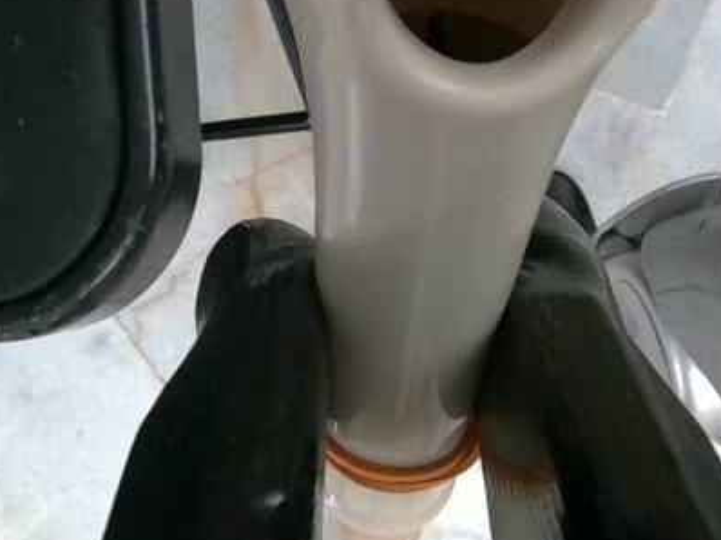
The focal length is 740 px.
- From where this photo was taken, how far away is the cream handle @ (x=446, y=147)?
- It's 5.9 centimeters away.
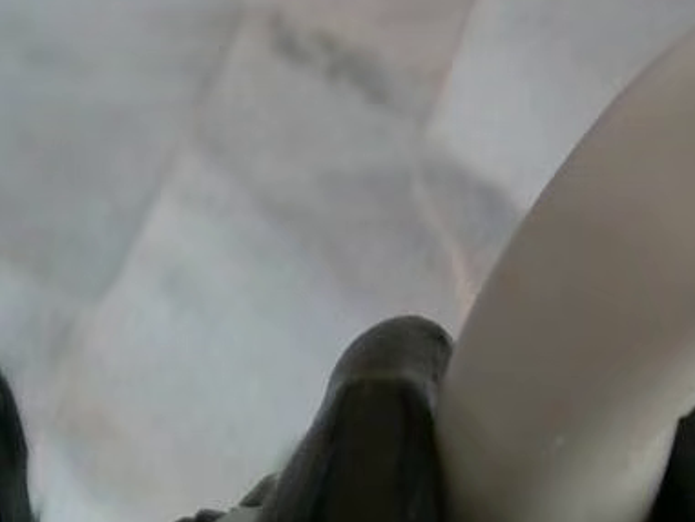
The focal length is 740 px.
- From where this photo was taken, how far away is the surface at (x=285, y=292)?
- It's 67.1 centimeters away.
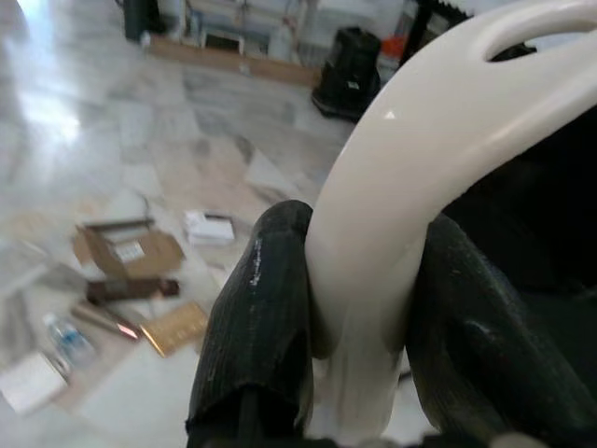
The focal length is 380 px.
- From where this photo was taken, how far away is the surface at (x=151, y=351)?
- It's 84.6 centimeters away.
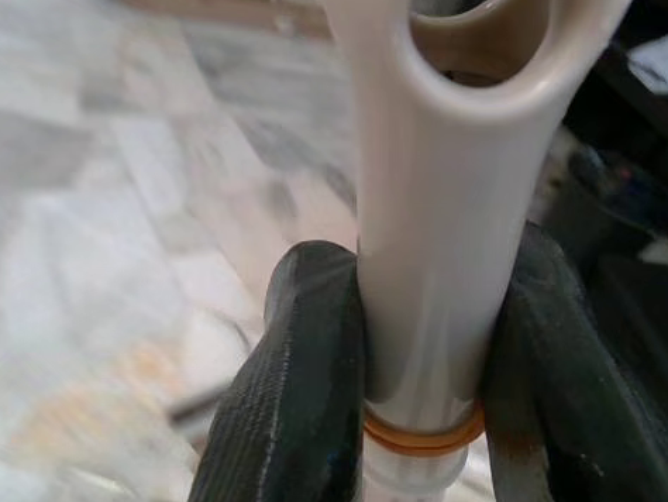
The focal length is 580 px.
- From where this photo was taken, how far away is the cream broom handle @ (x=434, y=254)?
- It's 6.8 centimeters away.
